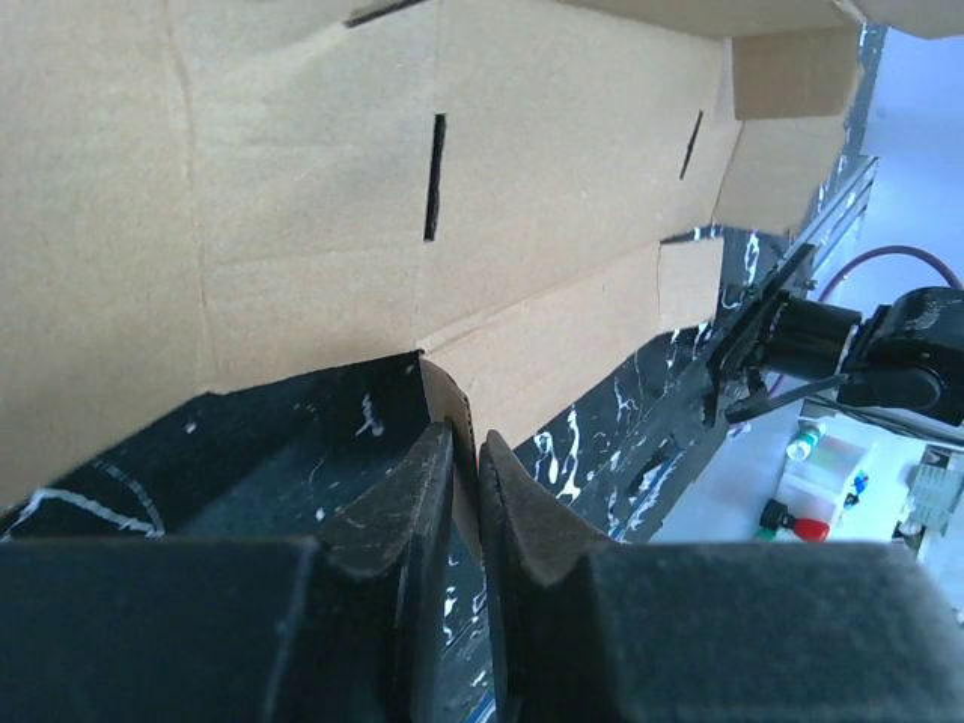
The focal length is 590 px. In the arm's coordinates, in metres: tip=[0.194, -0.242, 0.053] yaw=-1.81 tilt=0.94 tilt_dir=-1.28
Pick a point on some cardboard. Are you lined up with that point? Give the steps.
Cardboard: pixel (232, 173)
Spot straight below the gripper: (363, 392)
Gap right in the picture ≈ -0.031 m
Gap up in the picture ≈ 0.065 m
Picture right, in the arm's axes = (cos(yaw), sin(yaw)) = (cos(-1.81), sin(-1.81)) = (-0.237, -0.972)
Picture up, in the arm's axes = (-sin(yaw), cos(yaw)) = (0.972, -0.237)
Move = gap right × picture right + gap up × picture up = -0.031 × (-0.237, -0.972) + 0.065 × (0.972, -0.237) = (0.071, 0.015) m
New position = tip + move = (0.194, -0.242) + (0.071, 0.015) = (0.265, -0.227) m
Length of the move = √(0.071² + 0.015²) = 0.073 m
Lined up (within 0.02 m)? 0.073 ≥ 0.02, so no
